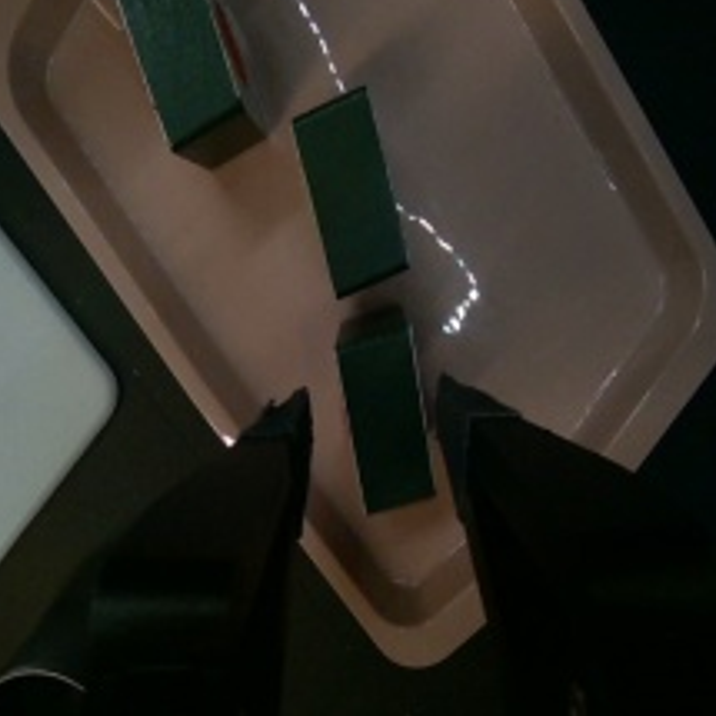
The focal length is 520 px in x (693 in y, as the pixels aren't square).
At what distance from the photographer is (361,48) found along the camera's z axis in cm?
16.1

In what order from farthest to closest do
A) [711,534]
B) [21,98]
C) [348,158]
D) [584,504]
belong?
[711,534] → [21,98] → [348,158] → [584,504]

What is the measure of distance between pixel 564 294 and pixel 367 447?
0.080m

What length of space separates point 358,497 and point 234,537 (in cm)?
10.2

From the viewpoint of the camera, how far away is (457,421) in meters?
0.124

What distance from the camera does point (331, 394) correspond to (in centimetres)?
17.4

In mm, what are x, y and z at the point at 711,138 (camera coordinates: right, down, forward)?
(115, -54, 170)

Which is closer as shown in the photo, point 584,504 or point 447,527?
point 584,504

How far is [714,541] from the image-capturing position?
0.614ft

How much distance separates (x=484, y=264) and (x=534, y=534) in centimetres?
9.6

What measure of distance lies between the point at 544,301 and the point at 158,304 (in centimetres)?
12.5

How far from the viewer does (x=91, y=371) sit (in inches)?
6.64

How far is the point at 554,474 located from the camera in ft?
0.298

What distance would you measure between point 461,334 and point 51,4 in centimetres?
14.7

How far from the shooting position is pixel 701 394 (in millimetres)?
180

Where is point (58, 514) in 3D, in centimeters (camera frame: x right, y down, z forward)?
(-10.3, 4.0, 17.7)

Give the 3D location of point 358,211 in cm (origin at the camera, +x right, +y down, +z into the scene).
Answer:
(0.0, -2.7, 12.8)

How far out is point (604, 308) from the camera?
174mm

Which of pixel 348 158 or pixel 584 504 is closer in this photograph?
pixel 584 504

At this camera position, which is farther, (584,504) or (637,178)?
(637,178)

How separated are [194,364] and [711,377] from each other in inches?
6.84

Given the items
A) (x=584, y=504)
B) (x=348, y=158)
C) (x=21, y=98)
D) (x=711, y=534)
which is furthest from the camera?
(x=711, y=534)

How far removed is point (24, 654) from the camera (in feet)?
0.542
